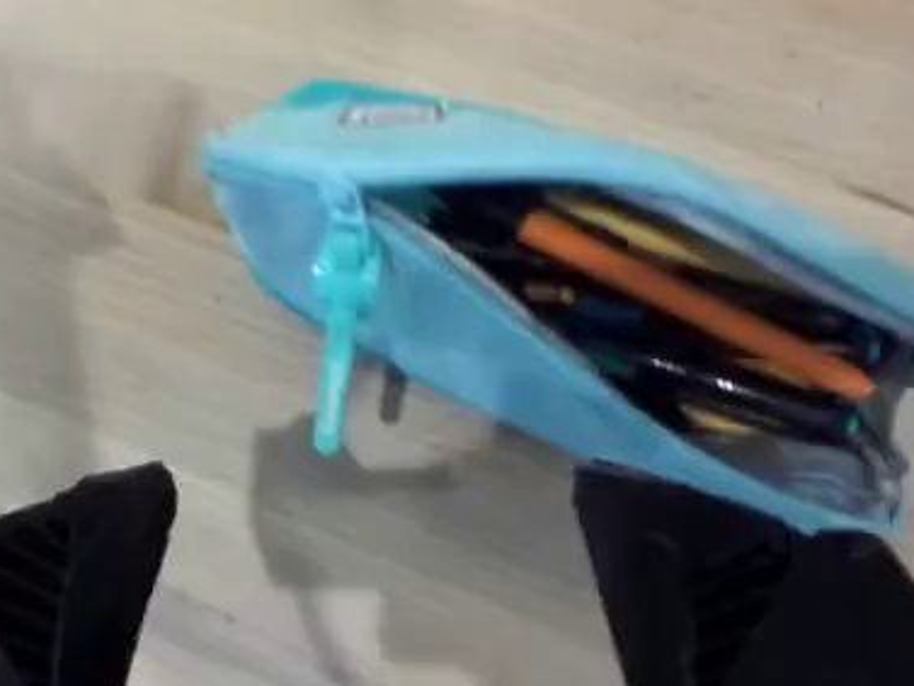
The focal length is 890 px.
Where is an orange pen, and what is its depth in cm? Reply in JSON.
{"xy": [684, 306], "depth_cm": 26.8}
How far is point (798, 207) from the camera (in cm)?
30.2
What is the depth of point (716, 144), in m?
0.30
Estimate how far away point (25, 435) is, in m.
0.36
